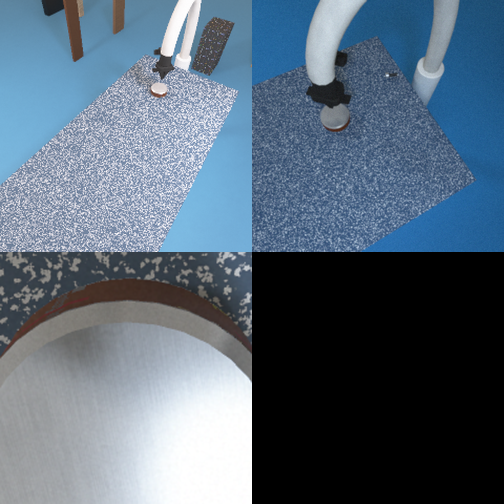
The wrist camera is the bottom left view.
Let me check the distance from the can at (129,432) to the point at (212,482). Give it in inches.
1.0 in
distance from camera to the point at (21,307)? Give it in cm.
17.7 cm
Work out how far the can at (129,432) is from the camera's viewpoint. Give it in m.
0.152 m
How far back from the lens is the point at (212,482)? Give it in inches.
6.2 in
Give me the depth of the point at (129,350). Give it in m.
0.144 m
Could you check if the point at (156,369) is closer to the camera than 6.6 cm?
No
